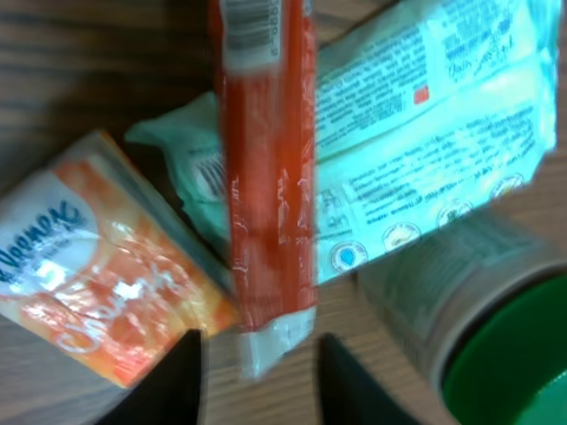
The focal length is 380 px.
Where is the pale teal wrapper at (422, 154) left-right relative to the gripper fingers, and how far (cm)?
Right 5.0 cm.
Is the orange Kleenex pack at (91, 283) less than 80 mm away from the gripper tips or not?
Yes.
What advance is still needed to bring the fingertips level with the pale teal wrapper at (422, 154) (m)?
0.046 m.
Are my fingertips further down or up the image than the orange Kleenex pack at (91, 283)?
Down.
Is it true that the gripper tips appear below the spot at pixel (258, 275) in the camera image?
Yes.
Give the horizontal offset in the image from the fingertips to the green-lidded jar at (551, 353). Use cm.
Right 7.6 cm.
